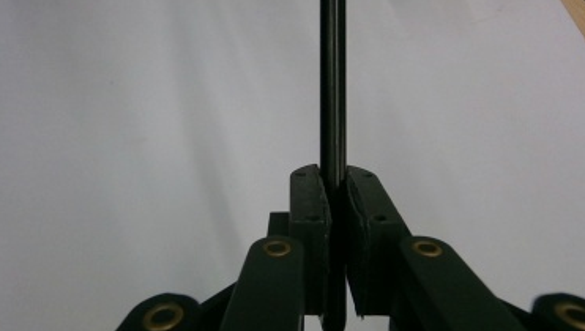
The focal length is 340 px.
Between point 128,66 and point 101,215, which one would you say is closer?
point 101,215

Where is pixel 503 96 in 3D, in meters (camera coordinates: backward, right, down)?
(-0.278, 0.174, -0.057)

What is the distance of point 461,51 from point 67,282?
1.025 ft

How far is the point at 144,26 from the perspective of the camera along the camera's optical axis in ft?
0.691

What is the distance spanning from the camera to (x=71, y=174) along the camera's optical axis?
0.170 m

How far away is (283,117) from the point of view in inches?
8.41

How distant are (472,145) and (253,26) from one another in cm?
17.8

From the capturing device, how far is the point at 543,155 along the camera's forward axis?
26.6 centimetres

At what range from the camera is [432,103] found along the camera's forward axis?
25.3cm

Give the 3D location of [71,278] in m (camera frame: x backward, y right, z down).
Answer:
(-0.154, -0.099, 0.051)

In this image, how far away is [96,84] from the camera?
0.190 metres

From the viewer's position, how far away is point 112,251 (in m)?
0.162

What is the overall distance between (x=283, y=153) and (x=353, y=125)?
5.4cm

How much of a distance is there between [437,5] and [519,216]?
189 millimetres

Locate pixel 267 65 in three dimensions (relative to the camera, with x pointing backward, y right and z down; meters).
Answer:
(-0.224, -0.016, -0.065)

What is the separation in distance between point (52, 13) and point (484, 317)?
24.7cm

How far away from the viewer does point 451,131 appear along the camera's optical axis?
0.814ft

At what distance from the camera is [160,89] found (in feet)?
0.651

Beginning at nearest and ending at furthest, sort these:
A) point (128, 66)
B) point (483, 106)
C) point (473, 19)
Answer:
point (128, 66), point (483, 106), point (473, 19)

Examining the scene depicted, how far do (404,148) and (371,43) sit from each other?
8.7 cm

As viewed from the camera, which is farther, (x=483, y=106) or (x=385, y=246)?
(x=483, y=106)

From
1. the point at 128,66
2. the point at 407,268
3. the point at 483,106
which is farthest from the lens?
the point at 483,106
